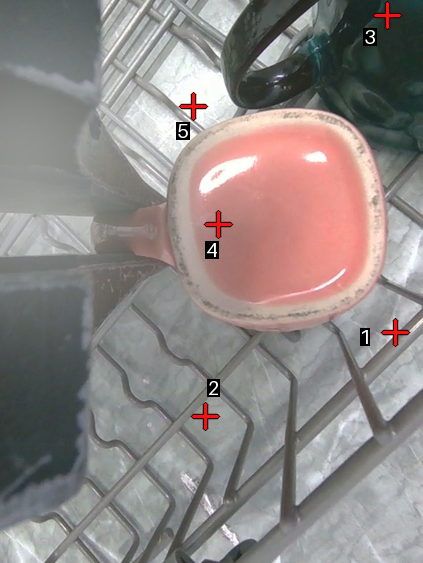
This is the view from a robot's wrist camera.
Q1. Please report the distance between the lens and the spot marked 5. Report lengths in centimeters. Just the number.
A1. 17.4

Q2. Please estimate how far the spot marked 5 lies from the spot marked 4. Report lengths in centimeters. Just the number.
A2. 11.8

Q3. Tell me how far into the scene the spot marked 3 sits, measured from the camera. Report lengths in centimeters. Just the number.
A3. 8.3

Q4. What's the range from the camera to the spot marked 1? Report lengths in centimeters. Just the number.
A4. 16.6

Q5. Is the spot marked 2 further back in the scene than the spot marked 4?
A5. Yes

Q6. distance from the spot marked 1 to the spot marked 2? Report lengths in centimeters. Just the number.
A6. 9.5

